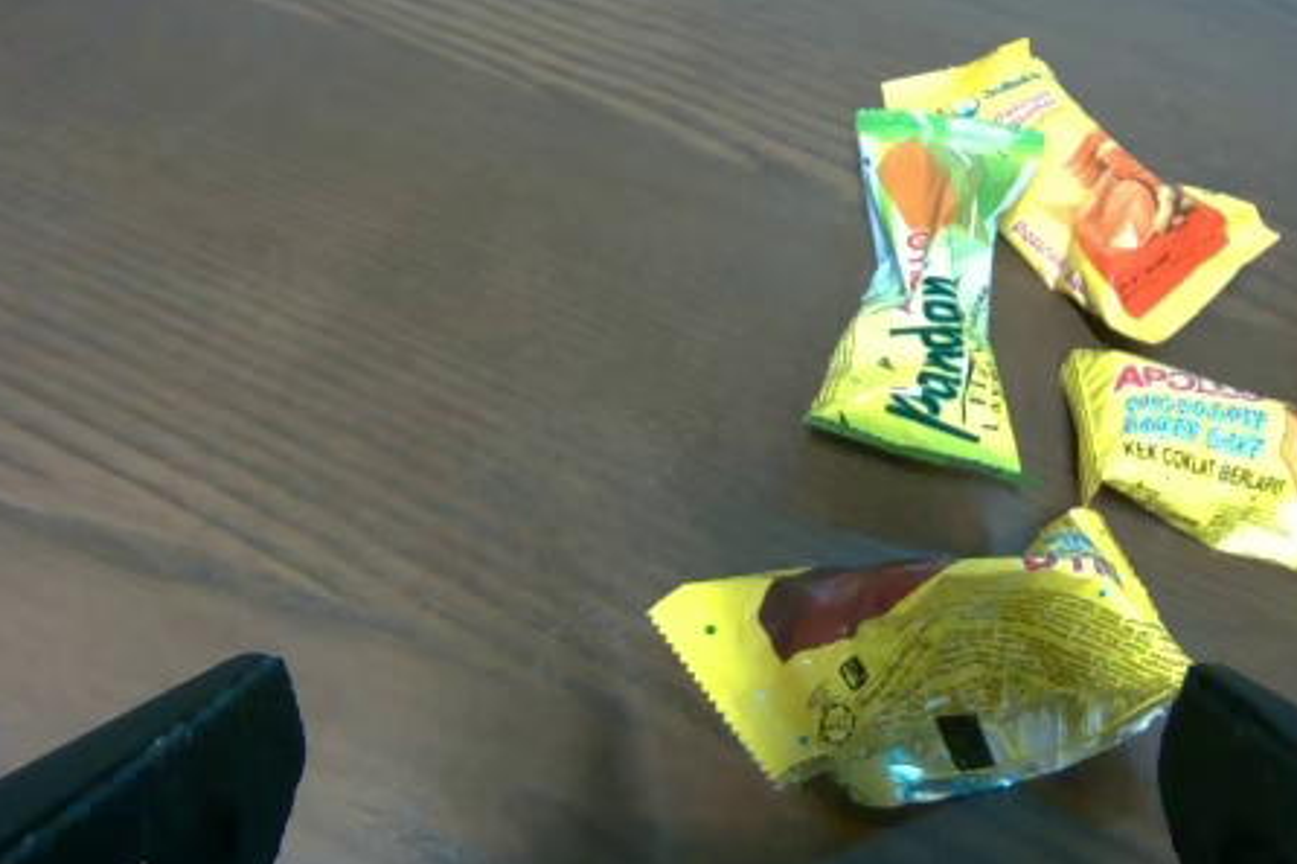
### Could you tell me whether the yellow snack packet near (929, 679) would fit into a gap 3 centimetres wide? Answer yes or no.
No.

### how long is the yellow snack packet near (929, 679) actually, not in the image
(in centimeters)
9.0 centimetres.

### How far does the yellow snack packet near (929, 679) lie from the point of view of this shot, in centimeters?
18.1 centimetres.

